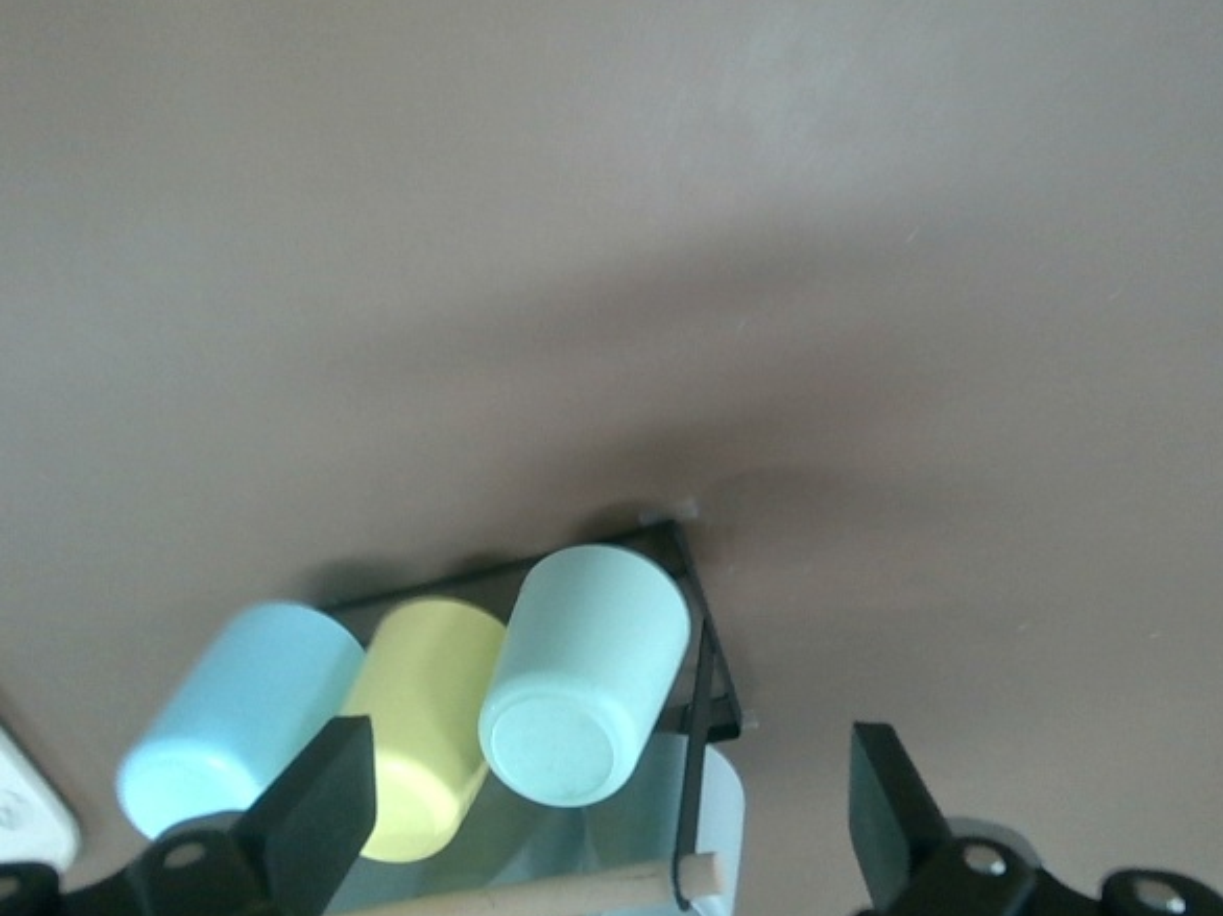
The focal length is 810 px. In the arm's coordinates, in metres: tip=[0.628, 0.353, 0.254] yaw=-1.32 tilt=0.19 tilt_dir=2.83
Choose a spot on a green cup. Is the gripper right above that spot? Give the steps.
Green cup: at (585, 675)
Spot straight below the gripper: (698, 425)
Error right in the image ≈ -0.030 m
Error up in the image ≈ -0.051 m
Image right, in the arm's axes = (cos(yaw), sin(yaw)) = (cos(-1.32), sin(-1.32)) = (0.248, -0.969)
Image up, in the arm's axes = (-sin(yaw), cos(yaw)) = (0.969, 0.248)
Move = error right × image right + error up × image up = -0.030 × (0.248, -0.969) + (-0.051) × (0.969, 0.248) = (-0.057, 0.016) m
Target = tip + move = (0.628, 0.353) + (-0.057, 0.016) = (0.571, 0.369) m
Length of the move = √((-0.057)² + 0.016²) = 0.059 m
Lined up (within 0.02 m)? 0.059 ≥ 0.02, so no
